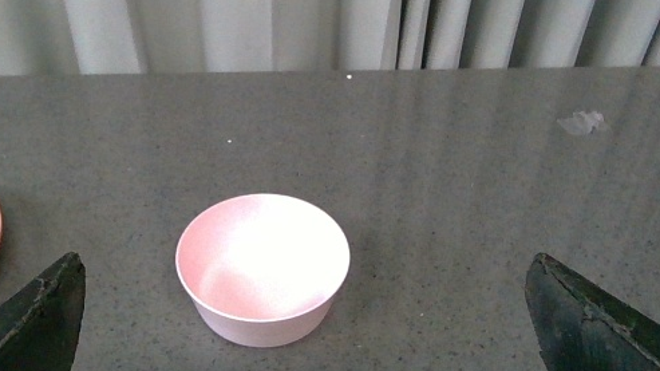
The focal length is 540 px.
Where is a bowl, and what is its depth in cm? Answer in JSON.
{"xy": [263, 259], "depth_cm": 41.7}
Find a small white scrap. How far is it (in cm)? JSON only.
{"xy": [584, 122], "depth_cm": 60.8}
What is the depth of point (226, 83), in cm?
72.2
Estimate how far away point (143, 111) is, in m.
0.65
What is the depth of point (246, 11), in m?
0.68
